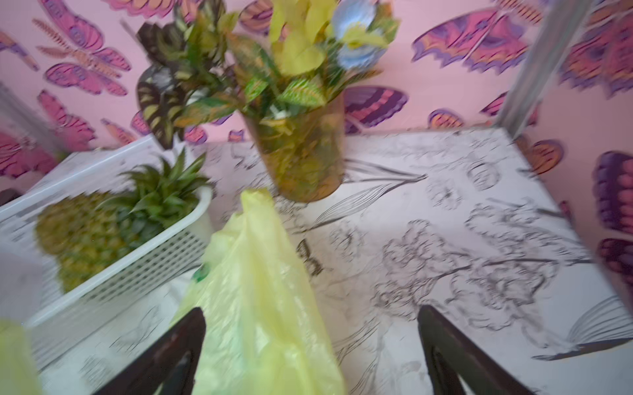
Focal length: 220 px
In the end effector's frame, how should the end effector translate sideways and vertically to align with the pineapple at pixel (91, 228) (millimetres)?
278 mm to the left; 73 mm down
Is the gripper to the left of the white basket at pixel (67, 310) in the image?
No
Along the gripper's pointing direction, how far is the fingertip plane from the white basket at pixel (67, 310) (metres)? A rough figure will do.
0.11 m
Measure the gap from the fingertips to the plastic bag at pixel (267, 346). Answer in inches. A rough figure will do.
6 in
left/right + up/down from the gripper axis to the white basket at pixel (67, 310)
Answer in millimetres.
283 mm to the left; 140 mm down
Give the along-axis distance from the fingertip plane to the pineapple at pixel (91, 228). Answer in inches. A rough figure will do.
7 in
